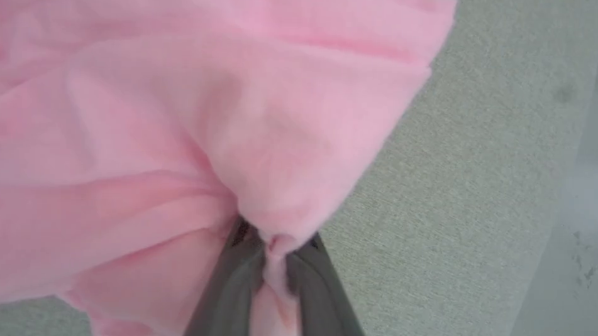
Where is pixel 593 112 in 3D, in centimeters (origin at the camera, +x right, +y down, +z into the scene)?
(24.1, -4.6, 27.5)

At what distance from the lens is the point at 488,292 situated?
0.223 meters

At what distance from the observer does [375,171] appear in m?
0.176

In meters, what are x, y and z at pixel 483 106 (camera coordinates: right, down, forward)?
(0.116, -0.039, 0.210)

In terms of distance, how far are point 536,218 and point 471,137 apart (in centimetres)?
9.2

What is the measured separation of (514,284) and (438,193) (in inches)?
4.17

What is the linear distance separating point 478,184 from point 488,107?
5.0cm

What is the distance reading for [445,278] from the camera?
20.3 cm

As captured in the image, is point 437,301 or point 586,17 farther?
point 586,17

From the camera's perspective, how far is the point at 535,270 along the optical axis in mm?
247

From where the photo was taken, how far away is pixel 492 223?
8.62 inches

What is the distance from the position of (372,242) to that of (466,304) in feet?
0.299

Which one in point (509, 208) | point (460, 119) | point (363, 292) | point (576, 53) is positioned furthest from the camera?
point (576, 53)

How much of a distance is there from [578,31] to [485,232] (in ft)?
0.598

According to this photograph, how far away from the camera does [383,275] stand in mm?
183

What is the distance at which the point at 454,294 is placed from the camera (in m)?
0.208

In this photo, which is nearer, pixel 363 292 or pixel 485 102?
pixel 363 292

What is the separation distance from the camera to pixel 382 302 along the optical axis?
7.27 inches

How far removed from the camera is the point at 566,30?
252mm

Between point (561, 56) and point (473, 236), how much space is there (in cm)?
15.6

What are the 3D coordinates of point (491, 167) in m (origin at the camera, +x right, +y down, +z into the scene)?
(0.124, 0.000, 0.216)

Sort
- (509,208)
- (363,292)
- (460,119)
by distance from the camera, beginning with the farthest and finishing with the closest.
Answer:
(509,208), (460,119), (363,292)

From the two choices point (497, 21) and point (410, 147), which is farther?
point (497, 21)
